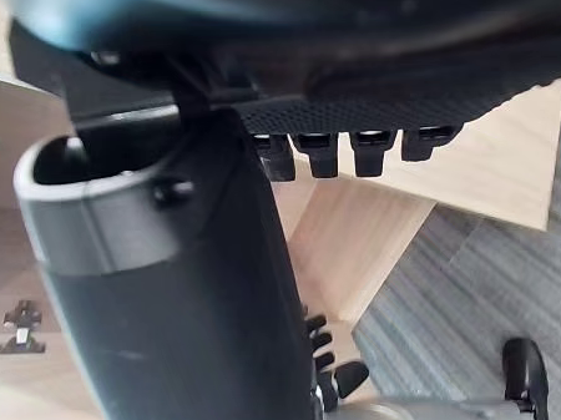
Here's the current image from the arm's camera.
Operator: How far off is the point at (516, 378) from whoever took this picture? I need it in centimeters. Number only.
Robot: 59.4
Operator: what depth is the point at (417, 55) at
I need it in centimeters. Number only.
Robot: 4.9
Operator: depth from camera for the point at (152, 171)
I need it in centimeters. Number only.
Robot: 5.2
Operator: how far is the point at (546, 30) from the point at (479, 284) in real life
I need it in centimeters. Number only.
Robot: 76.9
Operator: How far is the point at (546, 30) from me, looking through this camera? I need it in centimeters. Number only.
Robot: 4.6
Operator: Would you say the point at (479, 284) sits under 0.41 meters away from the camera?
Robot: No
